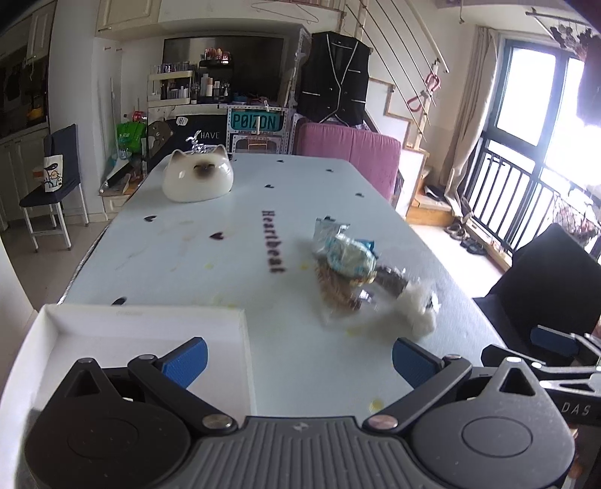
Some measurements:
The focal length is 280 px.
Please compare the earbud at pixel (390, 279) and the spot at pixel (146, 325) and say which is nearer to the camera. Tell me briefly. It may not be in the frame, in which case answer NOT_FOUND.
NOT_FOUND
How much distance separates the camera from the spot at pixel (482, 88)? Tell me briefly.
6.0 feet.
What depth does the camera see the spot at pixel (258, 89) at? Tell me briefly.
The camera is 6.1 feet from the spot at pixel (258, 89).
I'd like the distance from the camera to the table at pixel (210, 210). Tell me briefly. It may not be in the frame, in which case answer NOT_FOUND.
Estimated at 1.9 feet.
